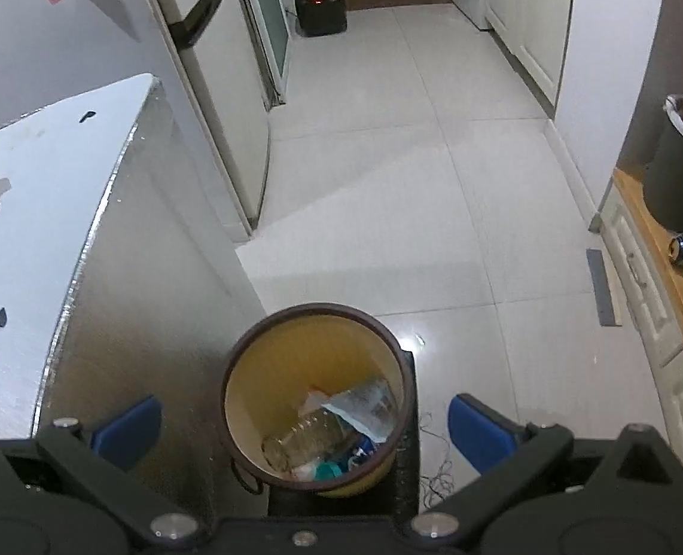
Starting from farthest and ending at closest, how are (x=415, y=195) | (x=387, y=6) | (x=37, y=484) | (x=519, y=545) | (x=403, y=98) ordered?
(x=387, y=6)
(x=403, y=98)
(x=415, y=195)
(x=37, y=484)
(x=519, y=545)

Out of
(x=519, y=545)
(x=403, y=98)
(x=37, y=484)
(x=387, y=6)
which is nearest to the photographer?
(x=519, y=545)

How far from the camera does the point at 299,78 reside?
1.90 m

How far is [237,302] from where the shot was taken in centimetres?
78.6

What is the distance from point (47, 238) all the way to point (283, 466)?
417 mm

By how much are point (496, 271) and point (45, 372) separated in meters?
1.12

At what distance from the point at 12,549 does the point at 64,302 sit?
1.212 ft

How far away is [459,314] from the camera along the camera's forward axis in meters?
1.14

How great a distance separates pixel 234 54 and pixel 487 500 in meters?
1.40

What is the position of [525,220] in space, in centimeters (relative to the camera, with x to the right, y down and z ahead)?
(56.4, -17.5, 127.5)

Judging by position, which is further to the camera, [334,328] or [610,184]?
[610,184]

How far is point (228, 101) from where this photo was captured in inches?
44.87

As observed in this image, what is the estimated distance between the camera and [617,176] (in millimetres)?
1019

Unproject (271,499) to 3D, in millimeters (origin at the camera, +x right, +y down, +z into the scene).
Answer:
(-117, 390, 705)

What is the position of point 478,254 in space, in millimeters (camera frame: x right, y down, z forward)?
(393, -66, 1231)

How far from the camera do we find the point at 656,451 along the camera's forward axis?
6.9 cm

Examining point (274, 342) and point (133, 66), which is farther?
point (133, 66)

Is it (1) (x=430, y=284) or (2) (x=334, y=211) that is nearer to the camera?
(1) (x=430, y=284)

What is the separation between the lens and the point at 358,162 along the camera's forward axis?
4.934ft

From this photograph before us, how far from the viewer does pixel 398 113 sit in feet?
5.40

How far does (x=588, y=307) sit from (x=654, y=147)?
18.72 inches

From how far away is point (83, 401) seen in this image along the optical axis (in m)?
0.34

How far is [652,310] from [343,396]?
2.751ft
